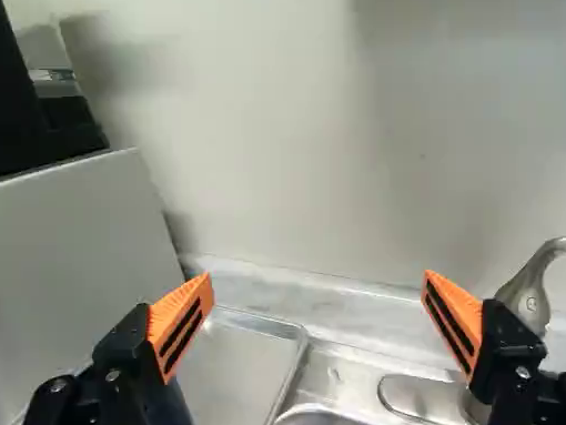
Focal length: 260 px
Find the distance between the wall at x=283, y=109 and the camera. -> 35.8 centimetres
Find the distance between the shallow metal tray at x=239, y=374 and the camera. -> 40.9 centimetres
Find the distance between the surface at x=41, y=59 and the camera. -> 33.7 centimetres
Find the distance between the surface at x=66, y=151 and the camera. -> 35.1 centimetres
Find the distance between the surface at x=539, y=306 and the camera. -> 21.2 centimetres
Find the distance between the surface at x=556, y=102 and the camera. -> 23.2 centimetres
